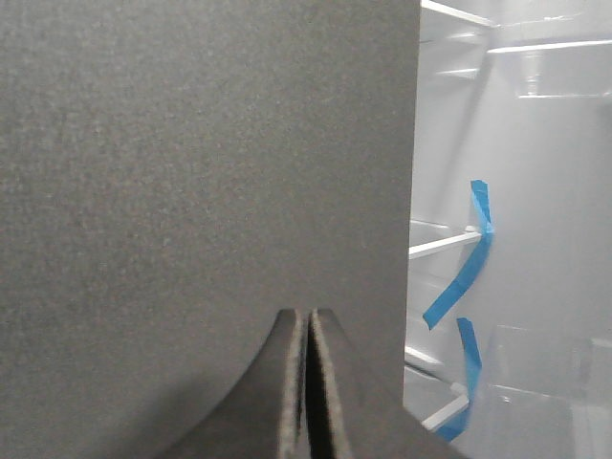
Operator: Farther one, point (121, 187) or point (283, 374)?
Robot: Point (121, 187)
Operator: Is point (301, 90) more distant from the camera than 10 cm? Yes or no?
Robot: Yes
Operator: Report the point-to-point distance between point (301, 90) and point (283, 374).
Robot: Roughly 16.0 cm
